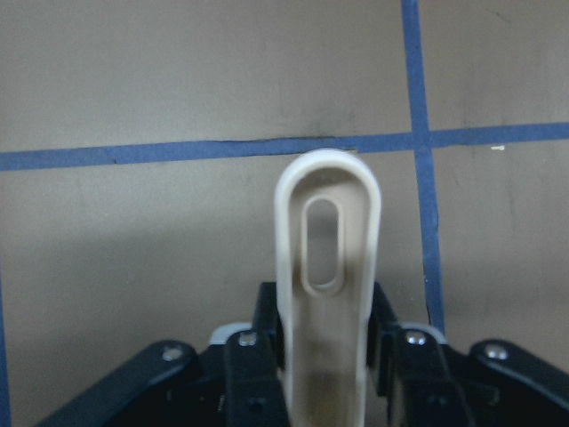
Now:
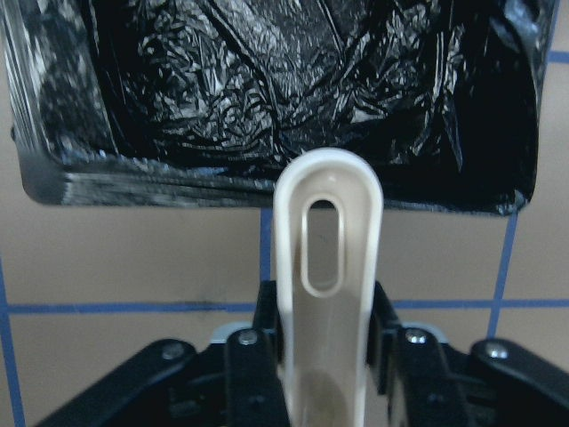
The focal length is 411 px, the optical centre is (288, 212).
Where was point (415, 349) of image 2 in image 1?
on the gripper
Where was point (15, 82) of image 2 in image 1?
out of view
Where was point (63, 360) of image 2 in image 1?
[98, 239]
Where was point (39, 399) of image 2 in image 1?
[55, 317]
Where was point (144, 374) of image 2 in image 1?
on the gripper
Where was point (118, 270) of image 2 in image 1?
[186, 75]
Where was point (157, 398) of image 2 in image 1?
on the gripper
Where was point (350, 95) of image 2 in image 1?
out of view
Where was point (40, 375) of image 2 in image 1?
[59, 271]
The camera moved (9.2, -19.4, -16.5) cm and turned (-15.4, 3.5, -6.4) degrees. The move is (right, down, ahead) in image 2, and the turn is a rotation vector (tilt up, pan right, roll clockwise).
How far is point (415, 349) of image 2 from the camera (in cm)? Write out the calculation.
Match in image 1: it moves with the camera, so can't triangulate
Depth by eye ≈ 10.5 cm
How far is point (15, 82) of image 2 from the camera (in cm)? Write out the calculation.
Match in image 1: out of view, so can't triangulate
Depth by eye ≈ 28.7 cm
